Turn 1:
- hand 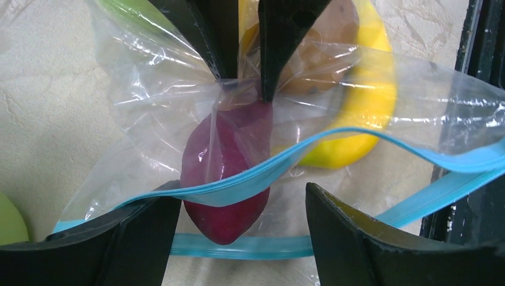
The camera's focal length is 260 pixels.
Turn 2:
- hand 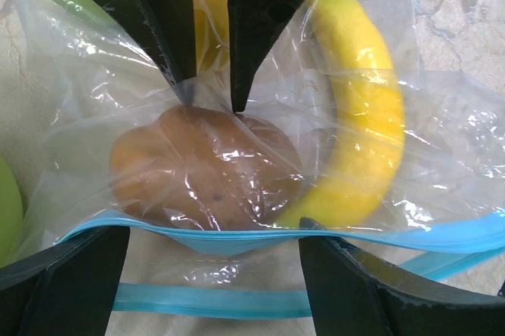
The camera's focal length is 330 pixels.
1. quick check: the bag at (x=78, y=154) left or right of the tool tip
Left
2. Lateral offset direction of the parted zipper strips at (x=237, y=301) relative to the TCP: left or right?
Right
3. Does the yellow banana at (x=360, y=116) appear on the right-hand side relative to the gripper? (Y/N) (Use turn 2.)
Y
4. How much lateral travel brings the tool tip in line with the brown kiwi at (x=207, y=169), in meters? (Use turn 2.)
Left by 0.002 metres
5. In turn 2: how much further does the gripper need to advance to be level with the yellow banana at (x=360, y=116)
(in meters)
0.059 metres
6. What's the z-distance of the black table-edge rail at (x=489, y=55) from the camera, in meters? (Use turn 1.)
0.224 metres
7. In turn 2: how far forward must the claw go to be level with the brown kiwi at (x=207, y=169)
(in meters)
0.017 metres
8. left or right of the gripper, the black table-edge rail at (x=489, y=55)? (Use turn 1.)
Right
